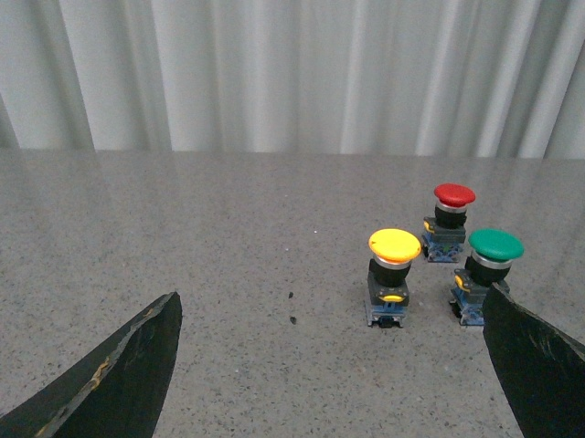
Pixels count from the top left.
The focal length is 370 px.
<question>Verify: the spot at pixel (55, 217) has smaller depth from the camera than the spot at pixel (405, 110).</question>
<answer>yes</answer>
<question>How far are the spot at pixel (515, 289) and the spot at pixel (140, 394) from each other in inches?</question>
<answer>14.2 in</answer>
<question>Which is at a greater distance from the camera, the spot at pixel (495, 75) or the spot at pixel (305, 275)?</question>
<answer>the spot at pixel (495, 75)</answer>
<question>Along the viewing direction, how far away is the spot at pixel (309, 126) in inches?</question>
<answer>26.5 in</answer>
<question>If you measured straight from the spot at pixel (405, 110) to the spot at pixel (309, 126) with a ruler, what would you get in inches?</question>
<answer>6.9 in</answer>
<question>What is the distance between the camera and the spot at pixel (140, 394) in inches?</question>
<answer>3.1 in</answer>
